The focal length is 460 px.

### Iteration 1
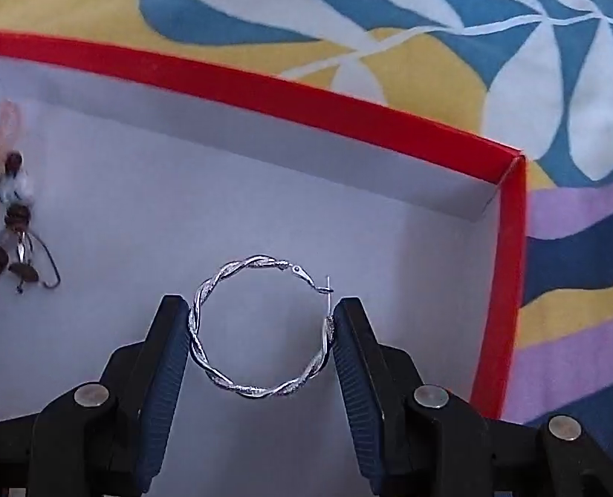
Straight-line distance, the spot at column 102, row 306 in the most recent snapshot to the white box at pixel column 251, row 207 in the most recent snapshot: 2.3 inches.

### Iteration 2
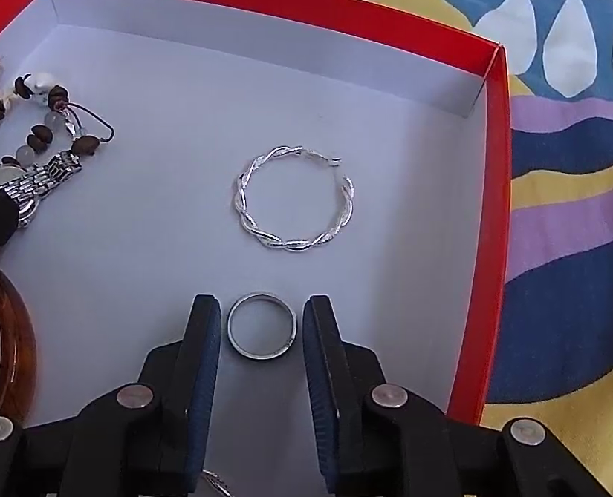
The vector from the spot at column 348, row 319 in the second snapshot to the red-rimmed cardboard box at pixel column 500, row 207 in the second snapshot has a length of 2.1 inches.
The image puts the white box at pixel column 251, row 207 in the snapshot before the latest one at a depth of 5.8 inches.

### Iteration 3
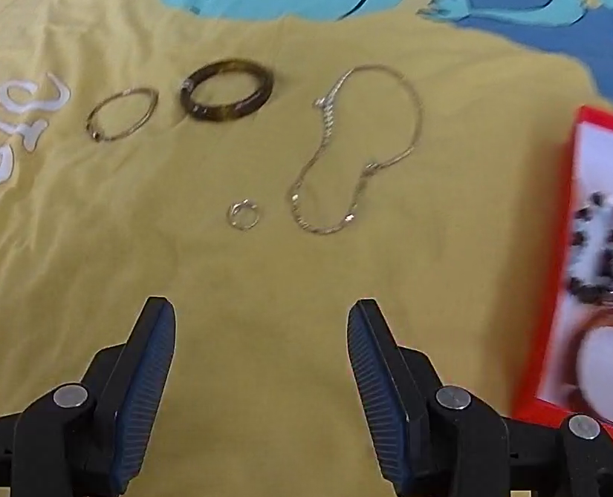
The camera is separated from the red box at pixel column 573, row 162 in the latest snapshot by 9.7 inches.
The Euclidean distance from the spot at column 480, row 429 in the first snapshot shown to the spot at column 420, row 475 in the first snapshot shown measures 0.5 inches.
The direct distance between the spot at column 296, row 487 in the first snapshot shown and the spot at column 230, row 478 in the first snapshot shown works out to 0.7 inches.
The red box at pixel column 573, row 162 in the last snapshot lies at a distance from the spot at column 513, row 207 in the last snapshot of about 1.9 inches.
